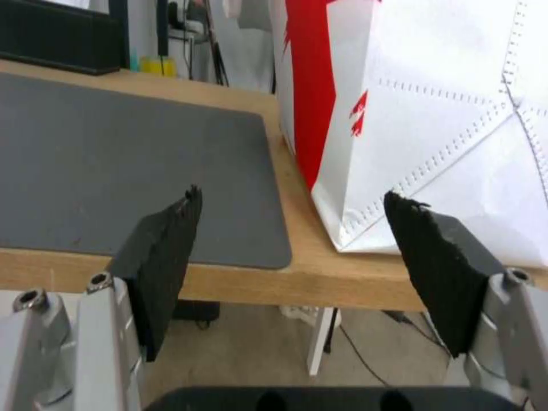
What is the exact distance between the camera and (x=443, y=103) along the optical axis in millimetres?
182

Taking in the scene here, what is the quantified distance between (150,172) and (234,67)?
261.6cm

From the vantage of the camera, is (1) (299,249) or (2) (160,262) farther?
(1) (299,249)

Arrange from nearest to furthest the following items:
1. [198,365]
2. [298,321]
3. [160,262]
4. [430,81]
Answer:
1. [160,262]
2. [430,81]
3. [198,365]
4. [298,321]

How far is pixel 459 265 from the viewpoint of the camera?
92mm

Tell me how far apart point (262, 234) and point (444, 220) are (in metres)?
0.130

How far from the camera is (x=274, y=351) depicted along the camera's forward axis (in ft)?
3.606

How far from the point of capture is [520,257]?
21.2 centimetres

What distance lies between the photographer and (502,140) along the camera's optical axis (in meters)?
0.187

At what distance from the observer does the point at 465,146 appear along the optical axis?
0.187 metres

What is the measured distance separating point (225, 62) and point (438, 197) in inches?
106.91

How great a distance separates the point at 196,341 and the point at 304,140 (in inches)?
39.06

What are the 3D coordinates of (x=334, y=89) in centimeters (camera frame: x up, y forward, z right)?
(6.1, 19.7, 4.3)

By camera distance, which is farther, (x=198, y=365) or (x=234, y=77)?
(x=234, y=77)

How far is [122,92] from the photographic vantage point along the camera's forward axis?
51.3 cm

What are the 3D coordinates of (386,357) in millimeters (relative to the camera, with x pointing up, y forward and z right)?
(-485, 1173, 475)

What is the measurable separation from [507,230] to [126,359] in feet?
0.807

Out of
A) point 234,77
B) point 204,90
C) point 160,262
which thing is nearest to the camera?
point 160,262

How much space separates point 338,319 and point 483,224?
1.134 meters

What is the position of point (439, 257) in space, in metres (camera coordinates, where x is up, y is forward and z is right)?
(-0.014, 0.101, 0.060)

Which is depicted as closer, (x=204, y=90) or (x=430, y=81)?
(x=430, y=81)

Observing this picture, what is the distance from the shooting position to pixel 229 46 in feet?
8.574

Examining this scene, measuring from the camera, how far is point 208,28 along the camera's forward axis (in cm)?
215.0
